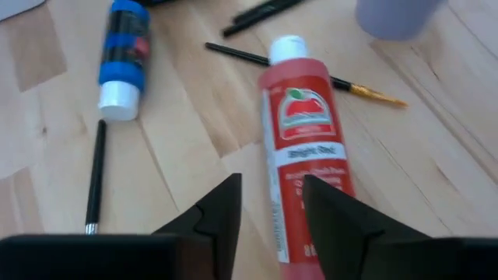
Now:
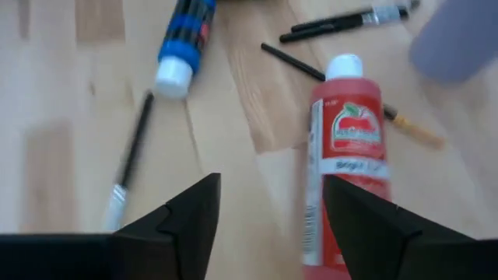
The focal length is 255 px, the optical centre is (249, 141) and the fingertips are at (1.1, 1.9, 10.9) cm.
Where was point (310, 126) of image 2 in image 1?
[262, 118]
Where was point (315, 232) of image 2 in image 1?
[282, 228]
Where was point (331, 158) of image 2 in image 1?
[285, 148]
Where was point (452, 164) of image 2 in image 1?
[420, 122]
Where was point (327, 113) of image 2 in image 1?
[273, 102]
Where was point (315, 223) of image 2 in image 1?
[280, 220]
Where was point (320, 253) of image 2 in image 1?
[288, 250]
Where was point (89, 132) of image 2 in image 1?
[51, 175]
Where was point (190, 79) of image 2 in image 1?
[137, 98]
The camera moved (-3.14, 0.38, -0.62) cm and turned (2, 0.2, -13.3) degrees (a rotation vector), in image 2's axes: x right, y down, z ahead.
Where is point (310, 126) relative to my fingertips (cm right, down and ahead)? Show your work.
Same point in image 1: (262, 118)
Lens distortion: small
With the camera's turn undone = (262, 118) rotated by (-2, -0.2, 13.3) degrees = (265, 130)
Shift in x = 265 - 310 = -45 px
Pixels from centre = 265 - 249 = 16 px
Depth = (focal length * move right - pixels from centre * move ahead) / shift = (255 * (-3.14) - 16 * (-0.62)) / (-45) = (-800.7 - (-9.92)) / (-45) = -790.78 / (-45) = 17.6 cm
Right of the camera = (x - centre x) * depth / focal length = (310 - 249) * 17.6 / 255 = 4.2 cm
Down from the camera = (y - centre y) * depth / focal length = (126 - 141) * 17.6 / 255 = -1.0 cm
Offset = (right, down, depth) - fingertips = (4.2, -1.0, 17.6) - (1.1, 1.9, 10.9) = (3.1, -2.9, 6.7) cm
Would closing now pinch that exact spot? no
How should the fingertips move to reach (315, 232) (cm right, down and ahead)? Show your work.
Same point in image 1: (282, 228)
Lens distortion: small
With the camera's turn undone = (282, 228) rotated by (-2, -0.2, 13.3) degrees = (259, 243)
Shift in x = 259 - 315 = -56 px
Pixels from centre = 259 - 249 = 10 px
Depth = (focal length * move right - pixels from centre * move ahead) / shift = (255 * (-3.14) - 10 * (-0.62)) / (-56) = (-800.7 - (-6.2)) / (-56) = -794.5 / (-56) = 14.2 cm
Right of the camera = (x - centre x) * depth / focal length = (315 - 249) * 14.2 / 255 = 3.7 cm
Down from the camera = (y - centre y) * depth / focal length = (232 - 141) * 14.2 / 255 = 5.1 cm
Offset = (right, down, depth) - fingertips = (3.7, 5.1, 14.2) - (1.1, 1.9, 10.9) = (2.6, 3.2, 3.3) cm
Would closing now pinch that exact spot? no
